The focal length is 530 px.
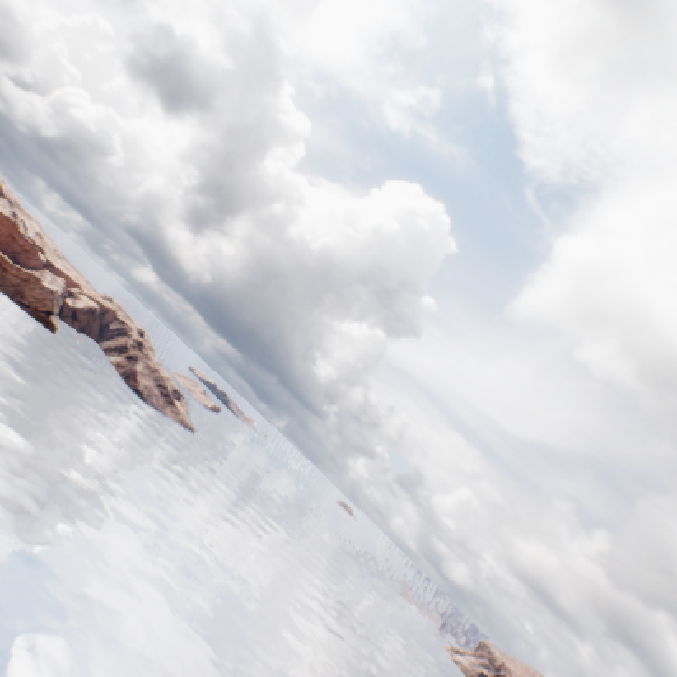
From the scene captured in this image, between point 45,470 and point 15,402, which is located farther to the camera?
point 15,402

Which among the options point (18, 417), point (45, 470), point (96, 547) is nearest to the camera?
point (96, 547)

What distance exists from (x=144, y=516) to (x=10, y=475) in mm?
23381

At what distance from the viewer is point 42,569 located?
45.5 meters

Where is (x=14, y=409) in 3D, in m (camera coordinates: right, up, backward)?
(-42.23, -8.76, -66.26)

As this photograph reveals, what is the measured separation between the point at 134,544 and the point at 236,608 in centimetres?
1840

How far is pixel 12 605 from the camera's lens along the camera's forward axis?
3928 cm

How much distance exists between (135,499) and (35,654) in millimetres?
38762

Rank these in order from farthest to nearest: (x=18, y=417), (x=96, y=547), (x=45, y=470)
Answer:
(x=18, y=417) → (x=45, y=470) → (x=96, y=547)

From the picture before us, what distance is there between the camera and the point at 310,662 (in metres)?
80.2

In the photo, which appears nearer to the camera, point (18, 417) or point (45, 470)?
point (45, 470)

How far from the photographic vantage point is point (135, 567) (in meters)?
59.6

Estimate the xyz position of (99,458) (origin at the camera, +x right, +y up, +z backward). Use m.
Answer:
(-35.40, -17.03, -76.88)

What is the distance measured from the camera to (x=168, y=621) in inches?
2215

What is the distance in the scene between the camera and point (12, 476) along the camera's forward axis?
174 feet

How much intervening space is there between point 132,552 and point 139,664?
17062 mm

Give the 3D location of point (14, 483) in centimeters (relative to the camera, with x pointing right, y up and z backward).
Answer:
(-3286, -1419, -5238)

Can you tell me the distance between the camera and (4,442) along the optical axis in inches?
2257

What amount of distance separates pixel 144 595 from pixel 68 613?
13.2m

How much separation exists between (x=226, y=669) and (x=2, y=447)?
3336 cm

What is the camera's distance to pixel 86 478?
2662 inches

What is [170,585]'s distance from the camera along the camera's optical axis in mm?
63167
